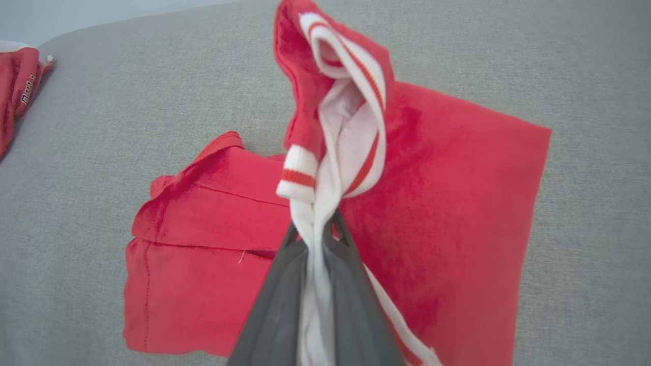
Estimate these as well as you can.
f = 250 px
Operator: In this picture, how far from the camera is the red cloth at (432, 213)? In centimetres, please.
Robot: It's about 16.4 cm away.
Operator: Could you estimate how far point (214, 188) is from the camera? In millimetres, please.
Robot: About 185 mm.
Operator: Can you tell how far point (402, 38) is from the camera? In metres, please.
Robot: That's 0.237 m.
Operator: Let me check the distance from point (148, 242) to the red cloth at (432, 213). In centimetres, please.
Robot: Looks like 20.5 cm.
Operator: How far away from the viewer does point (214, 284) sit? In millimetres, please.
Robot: 171 mm from the camera.
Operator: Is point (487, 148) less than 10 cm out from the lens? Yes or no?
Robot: no
